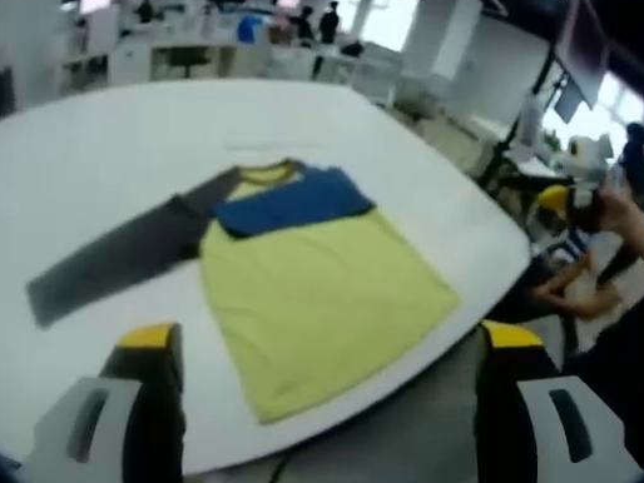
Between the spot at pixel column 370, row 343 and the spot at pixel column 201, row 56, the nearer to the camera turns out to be the spot at pixel column 370, row 343.
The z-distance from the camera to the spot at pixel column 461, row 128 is 4.334 meters.
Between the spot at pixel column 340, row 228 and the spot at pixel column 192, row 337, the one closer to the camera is the spot at pixel column 192, row 337.
